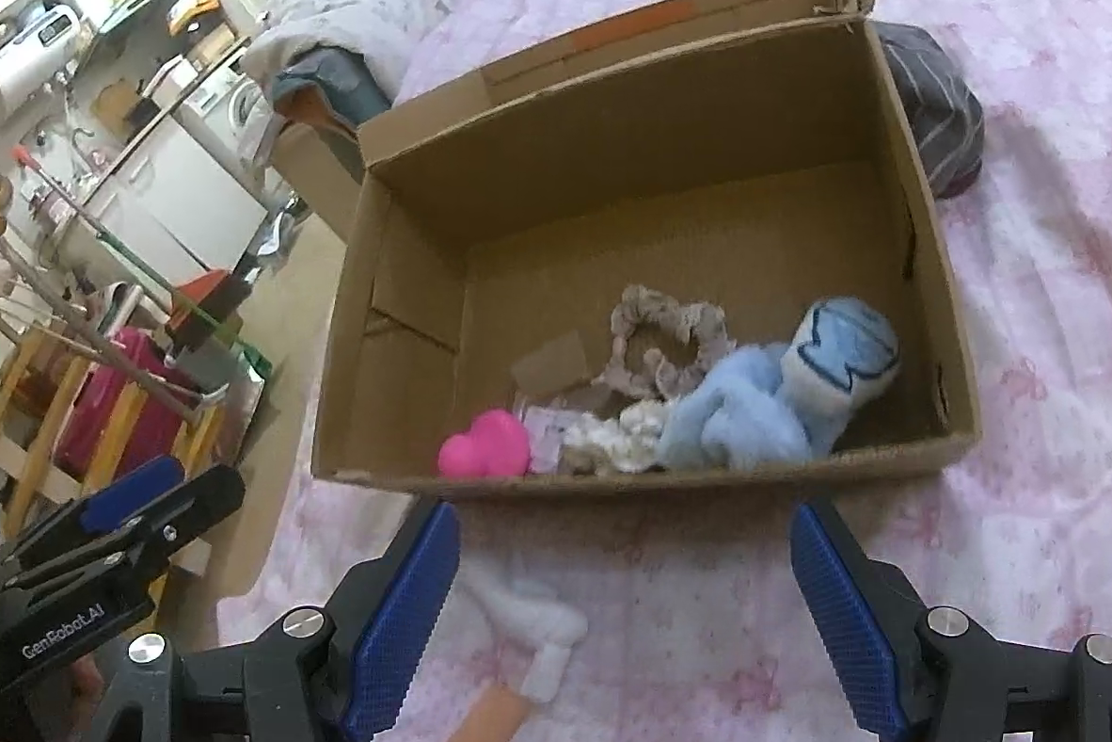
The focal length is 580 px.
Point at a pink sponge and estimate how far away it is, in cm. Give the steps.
Position in the image: (494, 447)
Edges: (441, 445), (530, 441)
Apparent span = √((530 − 441)² + (445 − 441)²) = 89 px
Actual span ≈ 4.8 cm
Depth = focal length × actual span ÷ apparent span = 580 × 4.8 ÷ 89 = 31.3 cm
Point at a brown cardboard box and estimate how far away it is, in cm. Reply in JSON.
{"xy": [719, 146], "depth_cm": 29.5}
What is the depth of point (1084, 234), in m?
0.237
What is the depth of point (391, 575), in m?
0.090
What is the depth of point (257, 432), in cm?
140.7
